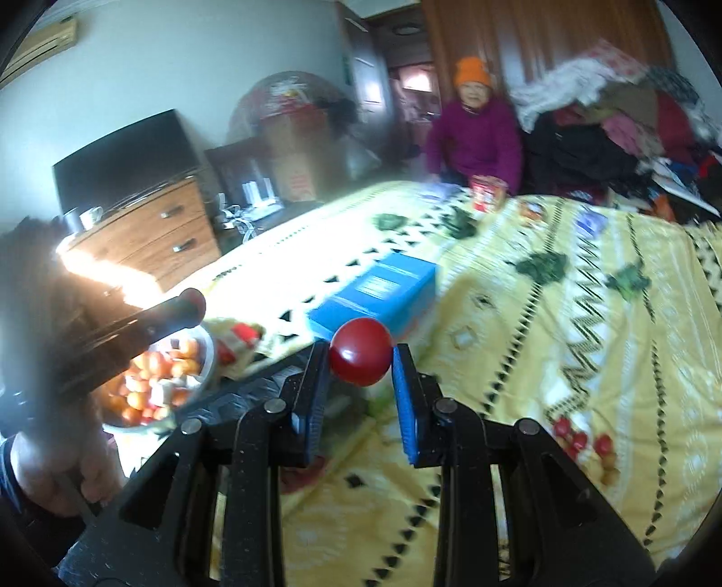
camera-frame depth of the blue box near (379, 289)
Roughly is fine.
Around 33 cm.
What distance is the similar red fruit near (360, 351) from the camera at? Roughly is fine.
Around 11 cm.
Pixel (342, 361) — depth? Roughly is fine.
Around 11 cm.
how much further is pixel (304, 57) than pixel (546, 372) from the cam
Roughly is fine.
Around 140 cm.
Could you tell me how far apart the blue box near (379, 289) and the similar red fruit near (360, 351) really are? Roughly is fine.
Around 22 cm.
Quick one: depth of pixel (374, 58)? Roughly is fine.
Around 201 cm.
